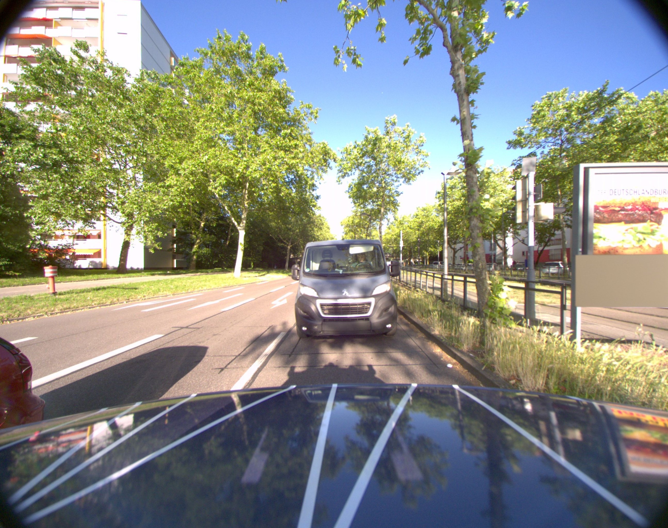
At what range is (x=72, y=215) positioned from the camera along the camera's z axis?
13508mm

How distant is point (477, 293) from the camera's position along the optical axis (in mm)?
4242

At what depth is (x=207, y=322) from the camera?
740 cm

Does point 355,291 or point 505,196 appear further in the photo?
point 505,196

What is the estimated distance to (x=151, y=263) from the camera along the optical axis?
119 ft

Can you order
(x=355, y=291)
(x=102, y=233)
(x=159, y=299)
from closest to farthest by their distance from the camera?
(x=355, y=291)
(x=159, y=299)
(x=102, y=233)

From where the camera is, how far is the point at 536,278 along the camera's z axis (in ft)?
17.8

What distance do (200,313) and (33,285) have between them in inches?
491

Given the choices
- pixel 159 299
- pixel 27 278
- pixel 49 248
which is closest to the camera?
pixel 159 299

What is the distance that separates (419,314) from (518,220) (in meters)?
3.40

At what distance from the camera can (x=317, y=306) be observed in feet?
13.8

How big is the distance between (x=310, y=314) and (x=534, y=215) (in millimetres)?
5628

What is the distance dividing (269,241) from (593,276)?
2094 inches

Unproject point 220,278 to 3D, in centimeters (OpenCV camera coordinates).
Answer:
(-1011, 106, 2063)

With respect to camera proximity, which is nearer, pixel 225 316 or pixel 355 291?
pixel 355 291

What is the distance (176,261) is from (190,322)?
4202cm

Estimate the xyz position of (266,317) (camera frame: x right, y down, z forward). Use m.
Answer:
(-2.31, 1.68, 7.81)

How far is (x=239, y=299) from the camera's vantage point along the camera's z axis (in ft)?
40.3

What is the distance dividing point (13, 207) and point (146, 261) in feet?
78.0

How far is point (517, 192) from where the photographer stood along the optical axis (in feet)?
19.0

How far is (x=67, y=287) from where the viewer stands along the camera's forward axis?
1317 centimetres

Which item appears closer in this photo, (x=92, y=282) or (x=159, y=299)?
(x=159, y=299)

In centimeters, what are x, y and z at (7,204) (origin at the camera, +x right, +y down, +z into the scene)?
(-2087, -396, 1492)
